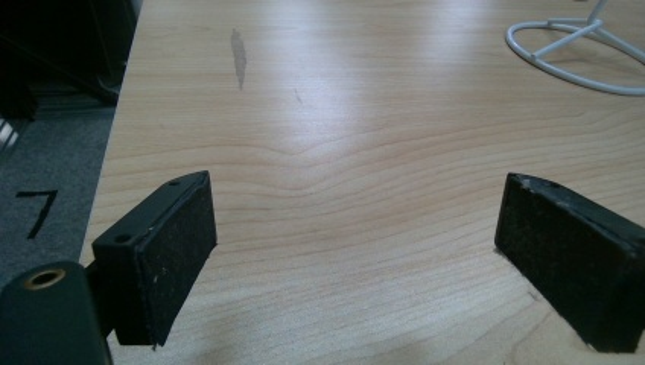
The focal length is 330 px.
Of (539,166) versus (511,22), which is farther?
(511,22)

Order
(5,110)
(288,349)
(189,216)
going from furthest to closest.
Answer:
(5,110), (288,349), (189,216)

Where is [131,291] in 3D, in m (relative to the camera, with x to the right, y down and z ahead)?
(-0.037, 0.021, 0.064)

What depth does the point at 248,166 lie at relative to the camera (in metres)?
0.166

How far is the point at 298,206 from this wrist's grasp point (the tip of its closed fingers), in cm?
4.4

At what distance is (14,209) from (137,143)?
1.139 m

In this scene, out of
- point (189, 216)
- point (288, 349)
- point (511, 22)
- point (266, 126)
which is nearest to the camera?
point (189, 216)

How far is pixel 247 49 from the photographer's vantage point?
0.249m

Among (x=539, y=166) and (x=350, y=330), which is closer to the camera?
(x=350, y=330)

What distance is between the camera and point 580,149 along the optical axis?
20.6cm

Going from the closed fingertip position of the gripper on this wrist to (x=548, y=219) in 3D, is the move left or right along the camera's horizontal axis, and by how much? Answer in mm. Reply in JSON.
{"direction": "right", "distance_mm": 45}

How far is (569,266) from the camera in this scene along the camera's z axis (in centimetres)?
7.4

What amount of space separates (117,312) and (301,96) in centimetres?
17.2

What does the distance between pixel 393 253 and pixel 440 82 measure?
0.522 ft

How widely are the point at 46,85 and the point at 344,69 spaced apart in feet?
5.003

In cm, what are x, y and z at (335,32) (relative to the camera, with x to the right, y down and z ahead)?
(1.1, -13.1, 28.7)

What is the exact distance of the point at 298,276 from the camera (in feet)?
0.422

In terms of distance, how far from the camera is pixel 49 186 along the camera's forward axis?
1.025 m

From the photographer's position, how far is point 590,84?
264mm

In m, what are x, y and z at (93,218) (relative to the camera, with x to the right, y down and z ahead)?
(-0.096, 0.015, 0.137)

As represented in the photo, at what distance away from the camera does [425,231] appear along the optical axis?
0.489 feet

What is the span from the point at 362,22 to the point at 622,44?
258 millimetres

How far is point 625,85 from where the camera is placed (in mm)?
275

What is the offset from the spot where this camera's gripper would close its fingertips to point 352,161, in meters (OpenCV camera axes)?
(0.006, -0.019, 0.063)

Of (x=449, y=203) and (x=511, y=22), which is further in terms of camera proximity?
(x=511, y=22)

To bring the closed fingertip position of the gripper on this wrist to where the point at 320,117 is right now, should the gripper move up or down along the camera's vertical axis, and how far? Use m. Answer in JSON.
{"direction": "up", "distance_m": 0.047}

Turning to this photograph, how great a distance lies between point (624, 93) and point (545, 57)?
0.068 meters
